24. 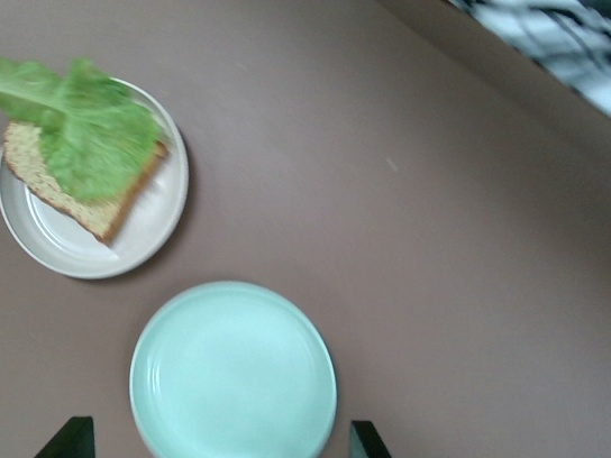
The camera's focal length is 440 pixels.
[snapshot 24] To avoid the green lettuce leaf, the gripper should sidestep right.
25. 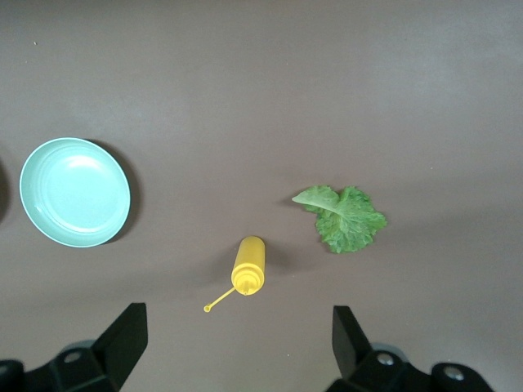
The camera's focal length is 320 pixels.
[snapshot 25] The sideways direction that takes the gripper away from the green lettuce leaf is left.
